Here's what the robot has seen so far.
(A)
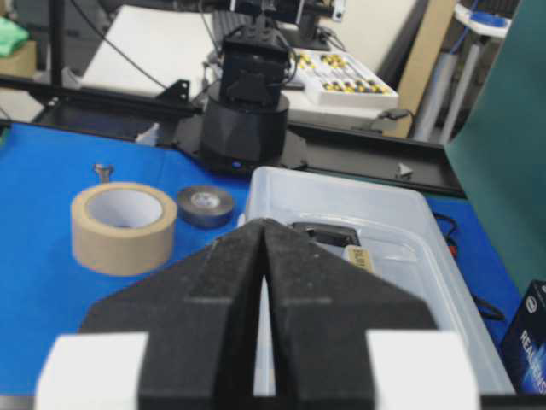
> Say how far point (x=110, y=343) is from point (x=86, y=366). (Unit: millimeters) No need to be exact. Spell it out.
four millimetres
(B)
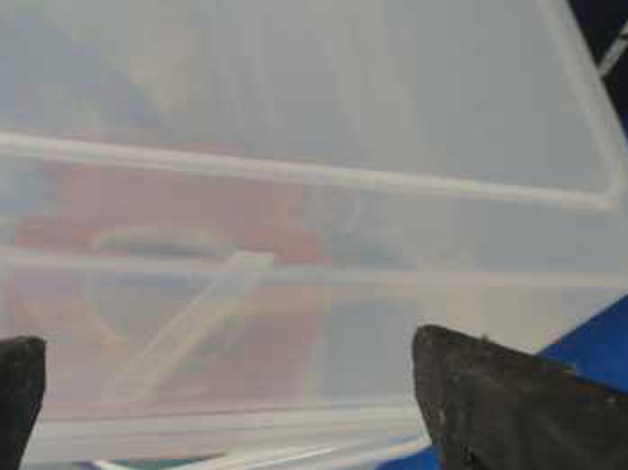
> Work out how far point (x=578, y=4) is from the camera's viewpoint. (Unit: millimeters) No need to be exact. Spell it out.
three hundred fifty millimetres
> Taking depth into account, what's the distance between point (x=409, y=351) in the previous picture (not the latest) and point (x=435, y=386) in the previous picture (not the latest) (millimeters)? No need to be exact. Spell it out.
six millimetres
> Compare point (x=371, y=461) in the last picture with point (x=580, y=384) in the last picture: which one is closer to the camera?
point (x=580, y=384) in the last picture
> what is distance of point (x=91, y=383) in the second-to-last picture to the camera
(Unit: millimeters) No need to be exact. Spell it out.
seventy-seven millimetres
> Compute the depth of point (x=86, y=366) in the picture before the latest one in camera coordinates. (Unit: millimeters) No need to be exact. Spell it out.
seventy-eight millimetres
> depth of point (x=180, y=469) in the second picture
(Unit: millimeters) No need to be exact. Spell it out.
two hundred seventy-six millimetres
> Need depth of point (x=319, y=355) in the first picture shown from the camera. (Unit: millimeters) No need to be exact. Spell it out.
seventy-five millimetres
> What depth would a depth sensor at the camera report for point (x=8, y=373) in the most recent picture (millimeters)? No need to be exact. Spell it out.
one hundred thirty-five millimetres
